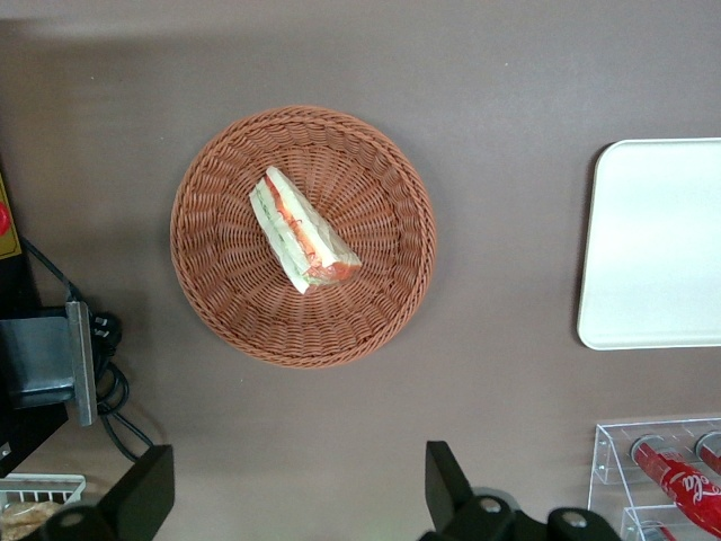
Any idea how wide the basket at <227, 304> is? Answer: Close to 29.0 cm.
